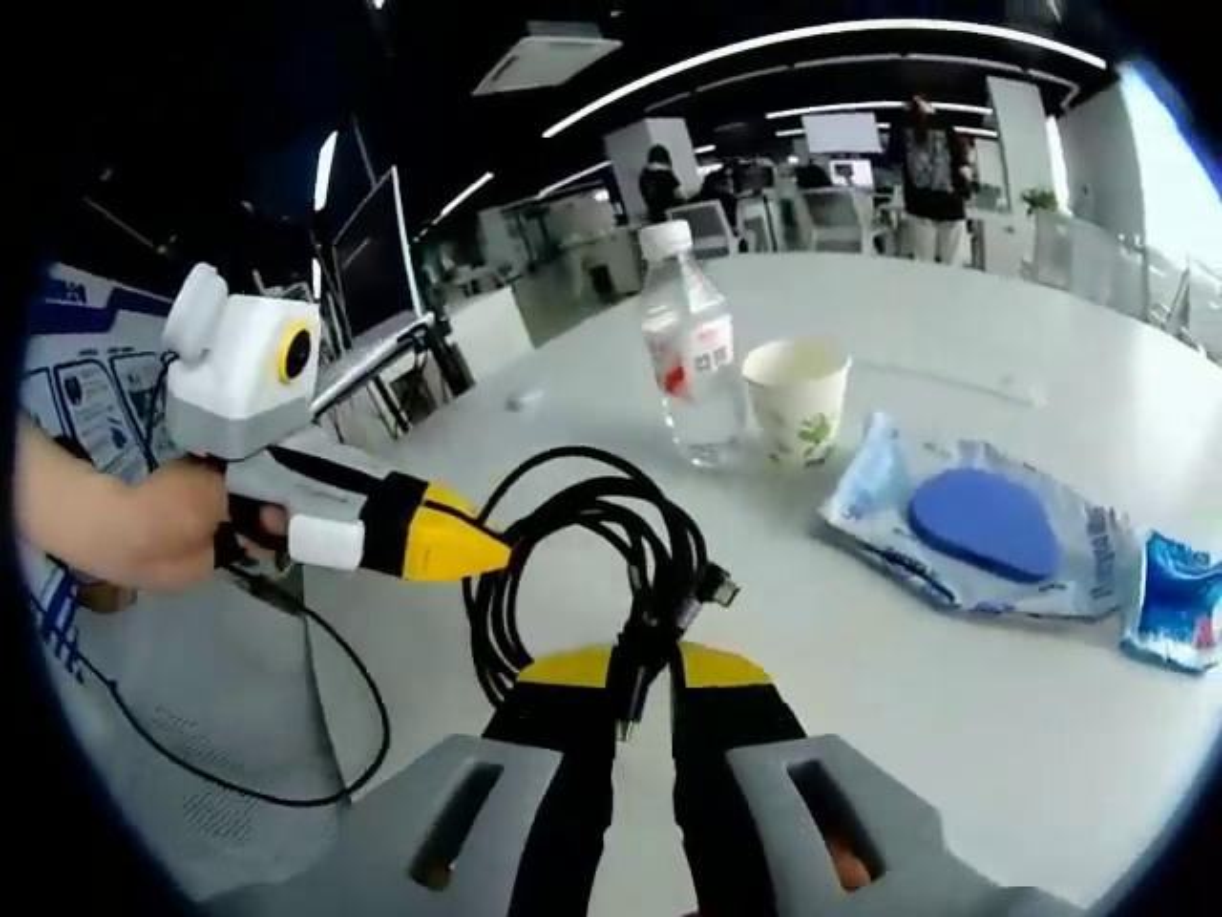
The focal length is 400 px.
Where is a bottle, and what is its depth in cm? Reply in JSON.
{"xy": [690, 323], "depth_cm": 23.6}
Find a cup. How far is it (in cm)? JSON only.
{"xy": [791, 421], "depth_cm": 23.0}
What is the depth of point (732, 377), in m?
0.26
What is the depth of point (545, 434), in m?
0.42
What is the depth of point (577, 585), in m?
0.25
